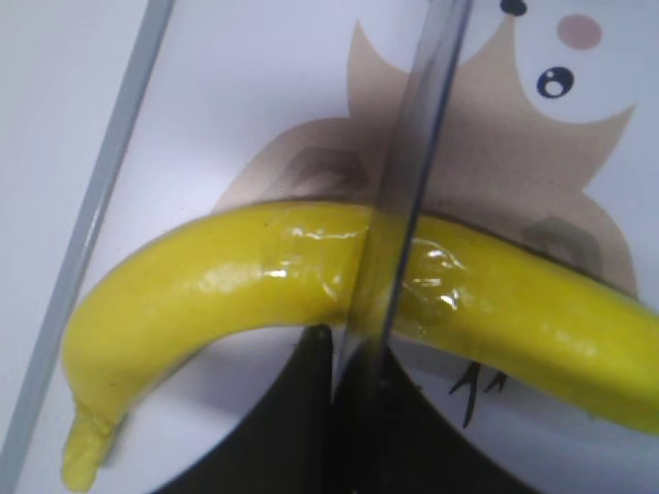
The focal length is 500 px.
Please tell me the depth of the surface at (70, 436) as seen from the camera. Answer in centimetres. around 15.4 centimetres
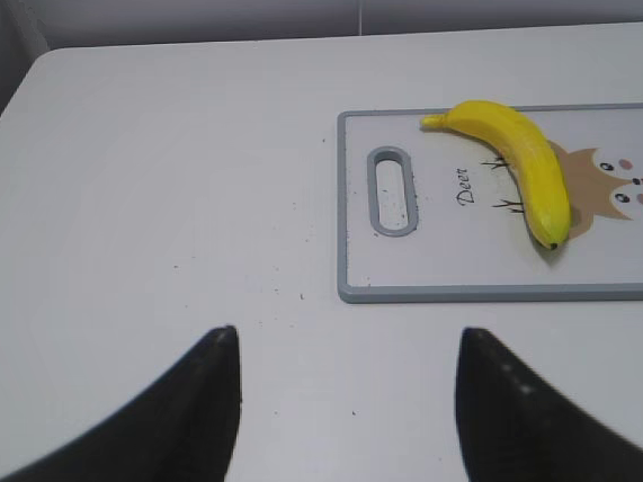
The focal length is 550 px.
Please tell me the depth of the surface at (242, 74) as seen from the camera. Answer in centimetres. around 62.1 centimetres
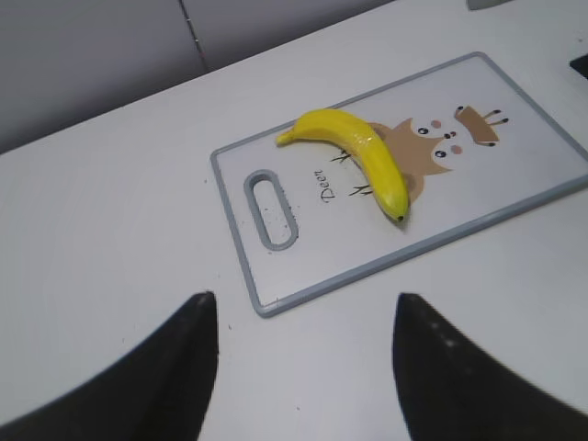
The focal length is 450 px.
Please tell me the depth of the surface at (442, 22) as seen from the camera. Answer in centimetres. around 63.4 centimetres
